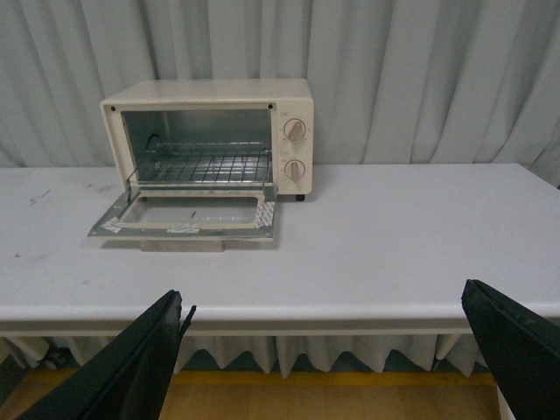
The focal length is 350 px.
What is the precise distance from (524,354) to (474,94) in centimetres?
79.5

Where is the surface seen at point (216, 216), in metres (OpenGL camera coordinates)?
(-0.115, -0.004, -0.629)

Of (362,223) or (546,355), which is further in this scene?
(362,223)

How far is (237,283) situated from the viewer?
0.480 m

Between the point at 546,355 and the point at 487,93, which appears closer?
the point at 546,355

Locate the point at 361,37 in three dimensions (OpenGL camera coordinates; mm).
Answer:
(160, 350, -683)

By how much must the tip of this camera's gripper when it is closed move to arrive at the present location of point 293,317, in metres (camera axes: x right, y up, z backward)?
(0.009, -0.108, -0.340)

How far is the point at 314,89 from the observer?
73.3 centimetres

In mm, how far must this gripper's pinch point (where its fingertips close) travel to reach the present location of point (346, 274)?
416

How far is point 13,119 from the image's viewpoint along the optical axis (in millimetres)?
789

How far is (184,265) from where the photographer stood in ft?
1.711

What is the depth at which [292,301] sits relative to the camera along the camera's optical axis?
0.457 metres

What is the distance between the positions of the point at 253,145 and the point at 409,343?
0.719 metres

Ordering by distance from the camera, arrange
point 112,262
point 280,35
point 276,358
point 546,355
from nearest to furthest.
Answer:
1. point 546,355
2. point 112,262
3. point 280,35
4. point 276,358

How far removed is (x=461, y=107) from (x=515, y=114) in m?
0.134

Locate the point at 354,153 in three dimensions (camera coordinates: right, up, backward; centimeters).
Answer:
(17.3, 14.2, -81.3)

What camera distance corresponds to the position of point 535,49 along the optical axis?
699 millimetres

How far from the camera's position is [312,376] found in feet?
3.593

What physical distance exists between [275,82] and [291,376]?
2.872ft

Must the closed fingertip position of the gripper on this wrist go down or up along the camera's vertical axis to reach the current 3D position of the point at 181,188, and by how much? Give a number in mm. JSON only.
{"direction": "up", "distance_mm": 70}

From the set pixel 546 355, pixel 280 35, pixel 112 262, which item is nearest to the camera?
pixel 546 355

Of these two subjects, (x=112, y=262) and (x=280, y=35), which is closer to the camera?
(x=112, y=262)

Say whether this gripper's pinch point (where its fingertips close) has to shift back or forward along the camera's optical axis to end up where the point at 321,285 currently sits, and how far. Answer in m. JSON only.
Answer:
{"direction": "forward", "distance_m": 0.376}

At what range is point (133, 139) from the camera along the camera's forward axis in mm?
637

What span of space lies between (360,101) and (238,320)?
0.536 metres

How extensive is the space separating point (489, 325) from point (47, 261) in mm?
609

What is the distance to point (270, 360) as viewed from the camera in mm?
1028
